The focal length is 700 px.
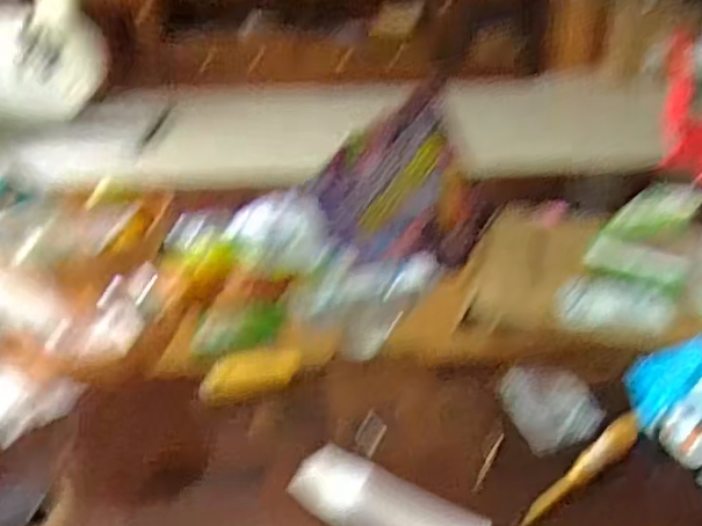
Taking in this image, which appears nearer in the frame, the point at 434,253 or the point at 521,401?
the point at 521,401

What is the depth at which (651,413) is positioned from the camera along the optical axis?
763 mm

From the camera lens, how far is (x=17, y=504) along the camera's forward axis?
0.642 meters

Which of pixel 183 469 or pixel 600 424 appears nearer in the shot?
pixel 600 424

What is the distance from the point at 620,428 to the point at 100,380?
0.597 m

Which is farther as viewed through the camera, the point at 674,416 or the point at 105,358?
the point at 105,358

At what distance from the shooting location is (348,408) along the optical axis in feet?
3.483

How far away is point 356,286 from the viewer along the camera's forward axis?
0.909 meters

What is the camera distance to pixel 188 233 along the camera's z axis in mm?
1114

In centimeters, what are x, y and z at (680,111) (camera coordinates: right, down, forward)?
(97.0, -44.6, 200.5)

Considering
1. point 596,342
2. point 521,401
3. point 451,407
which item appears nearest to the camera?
point 521,401

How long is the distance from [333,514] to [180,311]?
369mm

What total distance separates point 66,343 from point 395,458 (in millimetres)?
458

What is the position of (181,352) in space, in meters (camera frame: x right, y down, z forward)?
(-0.212, 0.113, 0.891)

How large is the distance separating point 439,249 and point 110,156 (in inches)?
68.39

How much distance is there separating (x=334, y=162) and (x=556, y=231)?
377 millimetres

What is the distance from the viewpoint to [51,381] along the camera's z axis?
832 millimetres

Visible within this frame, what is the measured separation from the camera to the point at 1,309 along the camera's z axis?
866mm

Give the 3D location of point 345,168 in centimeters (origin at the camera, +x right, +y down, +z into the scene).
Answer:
(-0.8, -13.3, 98.0)

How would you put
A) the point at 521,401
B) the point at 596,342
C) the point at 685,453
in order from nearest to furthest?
the point at 685,453 < the point at 521,401 < the point at 596,342

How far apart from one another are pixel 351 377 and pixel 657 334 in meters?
0.447

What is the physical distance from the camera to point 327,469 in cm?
71.1

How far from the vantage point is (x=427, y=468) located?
977mm
